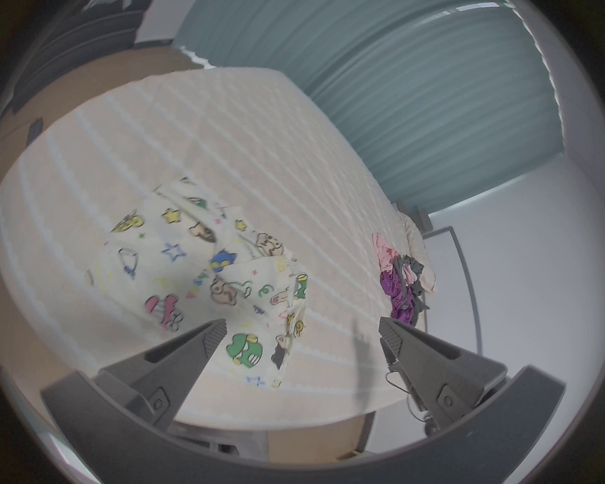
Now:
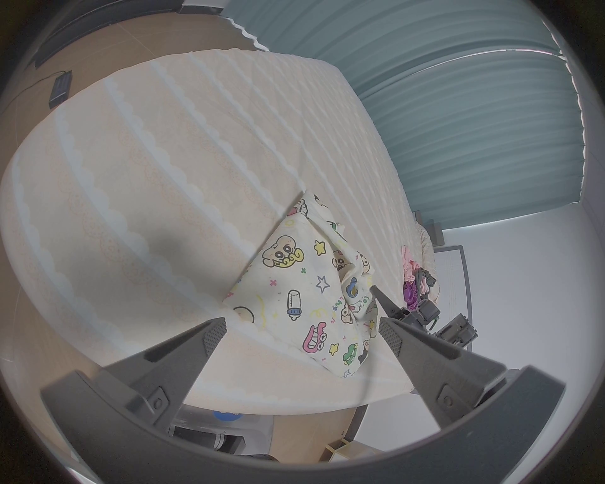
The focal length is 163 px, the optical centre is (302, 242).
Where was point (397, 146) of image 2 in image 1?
[362, 137]
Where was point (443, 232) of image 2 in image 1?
[430, 216]
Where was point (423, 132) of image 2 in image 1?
[385, 117]
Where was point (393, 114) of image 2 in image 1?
[351, 105]
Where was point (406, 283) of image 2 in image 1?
[383, 273]
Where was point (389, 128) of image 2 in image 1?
[349, 120]
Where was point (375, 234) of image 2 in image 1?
[318, 219]
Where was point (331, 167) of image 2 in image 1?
[240, 154]
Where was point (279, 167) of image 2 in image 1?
[163, 162]
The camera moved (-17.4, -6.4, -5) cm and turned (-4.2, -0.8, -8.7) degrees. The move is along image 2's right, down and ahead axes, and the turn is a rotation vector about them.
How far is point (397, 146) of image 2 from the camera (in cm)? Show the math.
Match in image 1: (362, 137)
Lens distortion: too large to triangulate
Depth by eye ≈ 123.6 cm
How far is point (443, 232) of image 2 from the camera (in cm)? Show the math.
Match in image 1: (430, 216)
Lens distortion: too large to triangulate
Depth by eye ≈ 165.2 cm
